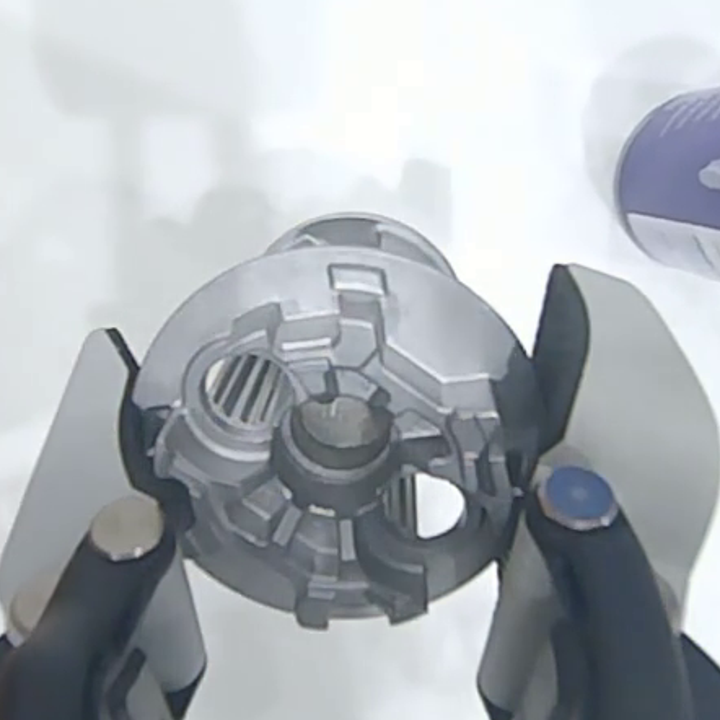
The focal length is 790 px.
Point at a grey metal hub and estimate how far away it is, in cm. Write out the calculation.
Position in the image: (336, 368)
Edge pixels: (228, 271), (451, 589)
Size in pixels = sqrt((451 - 228)^2 + (589 - 271)^2) = 388 px
Physical size: about 5.4 cm
Distance = focal length * physical size / size in pixels = 790 * 5.4 / 388 = 11.0 cm
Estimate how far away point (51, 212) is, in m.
0.202
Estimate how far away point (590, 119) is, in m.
0.200
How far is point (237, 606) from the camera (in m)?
0.226
